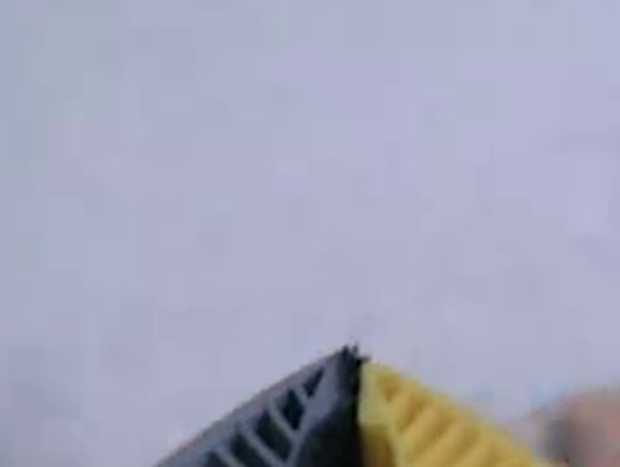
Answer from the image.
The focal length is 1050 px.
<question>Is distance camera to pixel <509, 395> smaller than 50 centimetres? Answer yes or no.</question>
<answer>yes</answer>
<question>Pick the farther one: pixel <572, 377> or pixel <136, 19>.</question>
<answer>pixel <136, 19></answer>
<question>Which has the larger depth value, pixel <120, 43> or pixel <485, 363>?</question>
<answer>pixel <120, 43></answer>
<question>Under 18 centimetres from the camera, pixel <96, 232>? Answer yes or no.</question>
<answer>no</answer>
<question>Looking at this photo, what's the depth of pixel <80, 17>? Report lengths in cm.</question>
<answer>26.3</answer>
